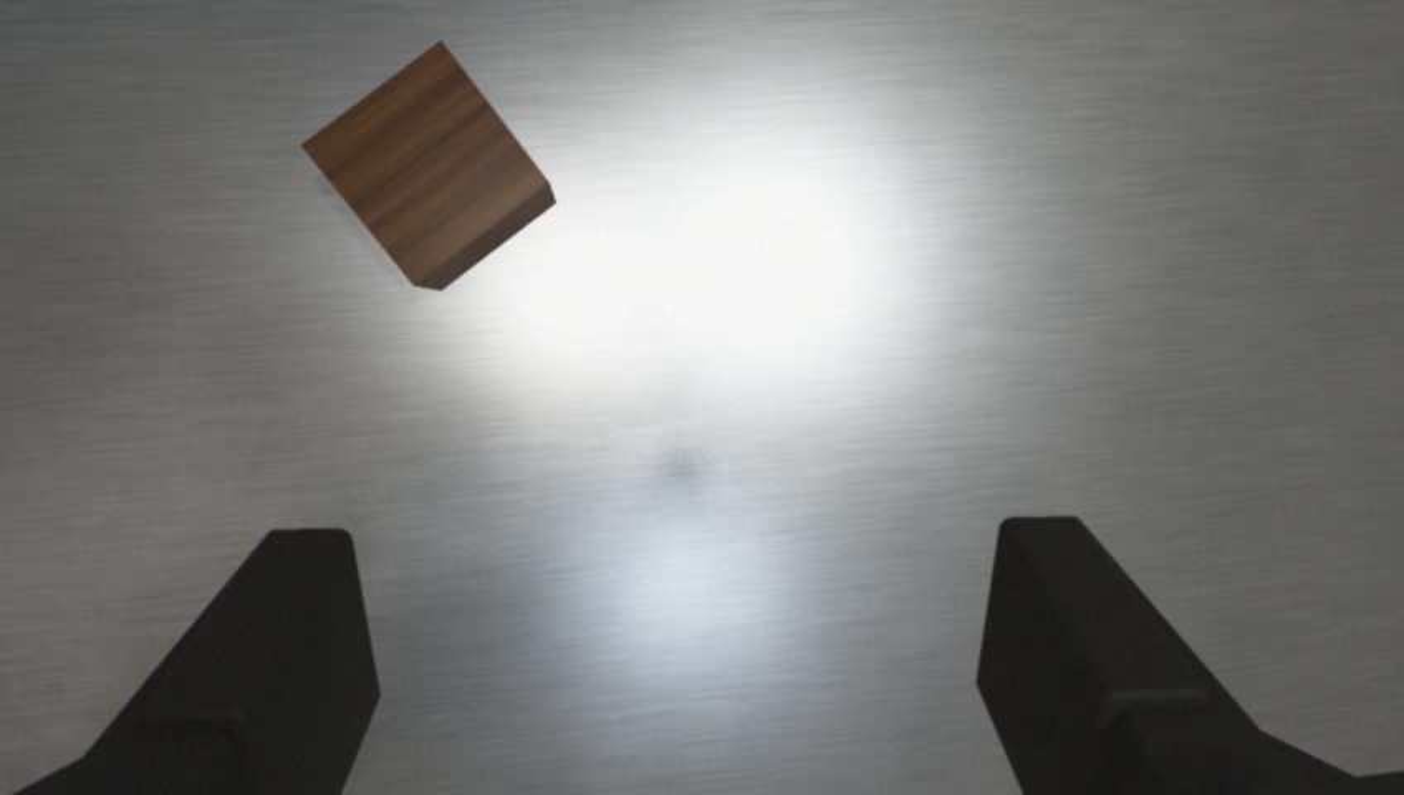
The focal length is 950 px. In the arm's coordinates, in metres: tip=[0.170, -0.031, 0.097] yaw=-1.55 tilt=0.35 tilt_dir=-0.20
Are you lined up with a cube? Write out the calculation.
Cube: pixel (432, 171)
Where the gripper would land: (634, 448)
Offset right in the image ≈ -0.042 m
Offset up in the image ≈ 0.064 m
Image right, in the arm's axes = (cos(yaw), sin(yaw)) = (cos(-1.55), sin(-1.55)) = (0.021, -1.000)
Image up, in the arm's axes = (-sin(yaw), cos(yaw)) = (1.000, 0.021)
Move = offset right × image right + offset up × image up = -0.042 × (0.021, -1.000) + 0.064 × (1.000, 0.021) = (0.063, 0.043) m
New position = tip + move = (0.170, -0.031) + (0.063, 0.043) = (0.233, 0.012) m
Length of the move = √(0.063² + 0.043²) = 0.076 m
Lined up (within 0.02 m)? 0.076 ≥ 0.02, so no
